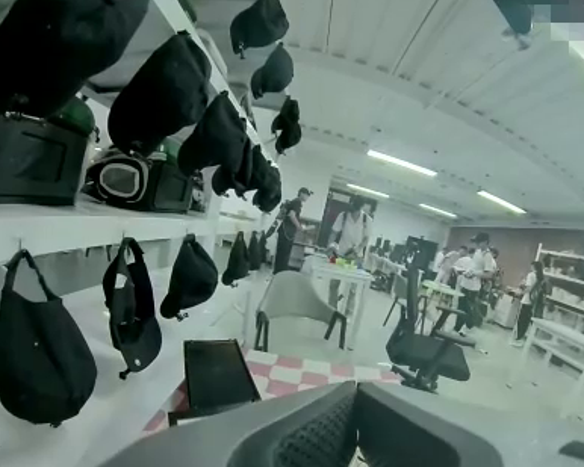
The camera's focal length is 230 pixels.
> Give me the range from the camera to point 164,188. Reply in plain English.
Maybe 0.7 meters.
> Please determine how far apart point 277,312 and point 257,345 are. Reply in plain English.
Straight line: 0.2 meters.
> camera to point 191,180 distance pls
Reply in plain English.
About 0.9 meters from the camera.
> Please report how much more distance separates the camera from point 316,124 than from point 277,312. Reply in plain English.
Looks like 2.6 meters.
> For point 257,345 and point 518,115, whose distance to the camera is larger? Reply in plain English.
The more distant is point 518,115.
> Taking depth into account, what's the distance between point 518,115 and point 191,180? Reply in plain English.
About 3.0 meters.
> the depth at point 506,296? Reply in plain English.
It's 3.0 meters away.
